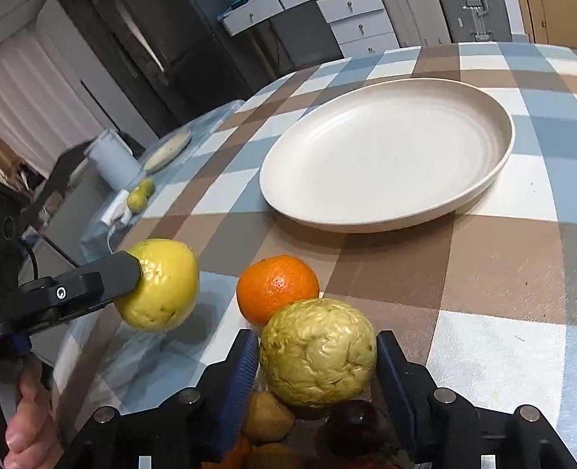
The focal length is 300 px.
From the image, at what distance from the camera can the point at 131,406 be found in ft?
0.575

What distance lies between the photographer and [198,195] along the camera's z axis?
343 millimetres

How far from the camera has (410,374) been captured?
0.270ft

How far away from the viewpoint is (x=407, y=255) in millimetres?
155

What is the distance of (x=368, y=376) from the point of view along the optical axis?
0.338ft

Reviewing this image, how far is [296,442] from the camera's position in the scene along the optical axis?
11.4cm

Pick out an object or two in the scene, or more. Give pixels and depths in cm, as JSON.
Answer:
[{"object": "empty cream round plate", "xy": [399, 217], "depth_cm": 14.1}, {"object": "orange mandarin", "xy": [277, 287], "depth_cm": 14.1}, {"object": "brown kiwis", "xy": [267, 416], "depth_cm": 10.9}, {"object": "wrinkled pale-yellow round fruit", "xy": [318, 353], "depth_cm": 10.0}]

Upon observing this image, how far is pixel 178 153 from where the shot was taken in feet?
2.863

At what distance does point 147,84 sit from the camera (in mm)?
2278

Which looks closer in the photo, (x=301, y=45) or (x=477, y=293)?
(x=477, y=293)

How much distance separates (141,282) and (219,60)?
2.168 meters

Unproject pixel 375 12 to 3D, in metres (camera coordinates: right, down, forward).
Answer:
(0.440, -1.257, 1.270)

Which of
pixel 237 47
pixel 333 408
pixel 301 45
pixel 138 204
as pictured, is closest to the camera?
pixel 333 408

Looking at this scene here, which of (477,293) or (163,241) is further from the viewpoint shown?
(163,241)

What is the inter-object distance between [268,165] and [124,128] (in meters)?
3.420

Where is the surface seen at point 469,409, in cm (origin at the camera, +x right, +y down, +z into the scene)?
(4.8, 4.6, 5.9)

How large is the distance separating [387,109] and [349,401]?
0.261 m

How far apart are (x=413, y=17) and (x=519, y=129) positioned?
1582 mm
